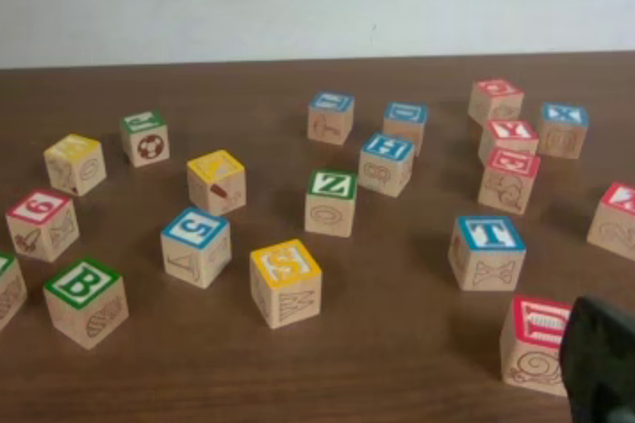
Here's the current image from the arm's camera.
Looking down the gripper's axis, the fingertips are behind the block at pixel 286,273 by 17.0cm.
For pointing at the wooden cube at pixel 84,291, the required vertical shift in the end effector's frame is down.
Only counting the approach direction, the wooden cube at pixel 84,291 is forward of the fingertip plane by 16.0cm.
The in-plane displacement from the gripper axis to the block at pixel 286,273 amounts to 2.4cm to the right and 12.5cm down.
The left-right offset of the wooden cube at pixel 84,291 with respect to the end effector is 8.0cm to the left.
